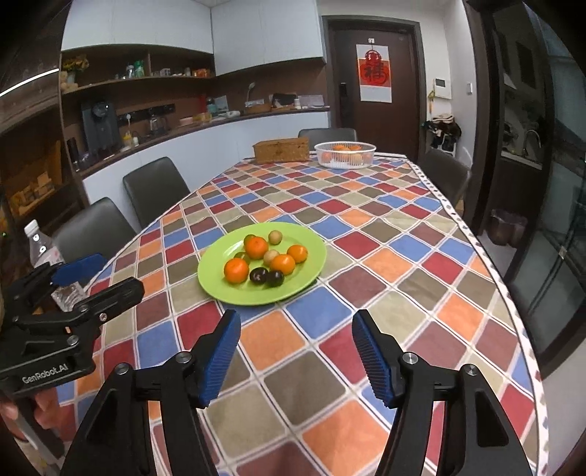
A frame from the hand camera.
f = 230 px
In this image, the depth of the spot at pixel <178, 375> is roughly 0.06 m.
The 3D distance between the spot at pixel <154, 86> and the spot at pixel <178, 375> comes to 2.17 m.
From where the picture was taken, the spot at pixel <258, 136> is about 1.93 m away.
